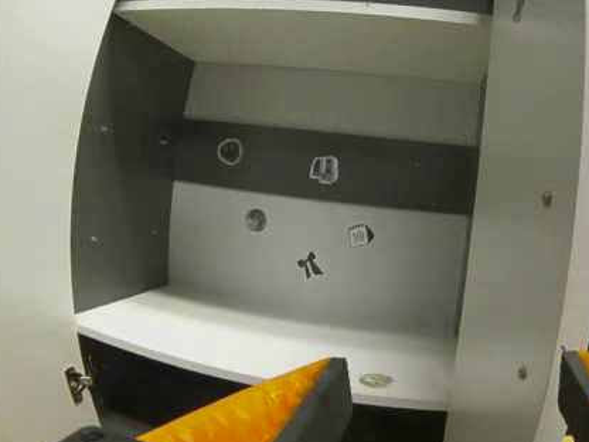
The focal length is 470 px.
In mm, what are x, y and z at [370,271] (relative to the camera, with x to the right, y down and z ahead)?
(123, 96, 750)

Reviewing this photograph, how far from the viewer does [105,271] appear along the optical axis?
643 millimetres

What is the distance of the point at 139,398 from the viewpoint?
0.695 metres

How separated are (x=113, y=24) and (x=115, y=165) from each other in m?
0.219

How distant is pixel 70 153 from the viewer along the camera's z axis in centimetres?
51.0

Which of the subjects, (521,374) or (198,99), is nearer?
(521,374)

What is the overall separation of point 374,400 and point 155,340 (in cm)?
28.8

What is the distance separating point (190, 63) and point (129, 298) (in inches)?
18.31

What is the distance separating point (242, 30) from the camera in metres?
0.561

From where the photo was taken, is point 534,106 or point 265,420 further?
point 534,106

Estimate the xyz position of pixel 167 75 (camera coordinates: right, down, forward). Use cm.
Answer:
(-22.6, -25.8, 71.1)

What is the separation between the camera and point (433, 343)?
641 millimetres

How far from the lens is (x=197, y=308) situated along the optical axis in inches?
28.77

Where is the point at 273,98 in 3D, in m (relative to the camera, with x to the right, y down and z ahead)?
(-0.043, -0.236, 0.767)

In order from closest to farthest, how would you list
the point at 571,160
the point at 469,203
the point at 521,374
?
the point at 571,160 < the point at 521,374 < the point at 469,203

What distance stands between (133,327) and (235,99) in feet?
1.518

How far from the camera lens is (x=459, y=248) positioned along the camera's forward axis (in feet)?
2.338

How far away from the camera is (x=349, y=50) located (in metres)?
0.592

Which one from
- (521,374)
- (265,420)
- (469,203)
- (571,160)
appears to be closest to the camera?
(265,420)

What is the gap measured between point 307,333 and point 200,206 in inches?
12.51

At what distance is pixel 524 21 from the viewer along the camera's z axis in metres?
0.248

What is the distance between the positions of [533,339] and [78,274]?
564 mm

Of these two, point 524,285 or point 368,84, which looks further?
point 368,84
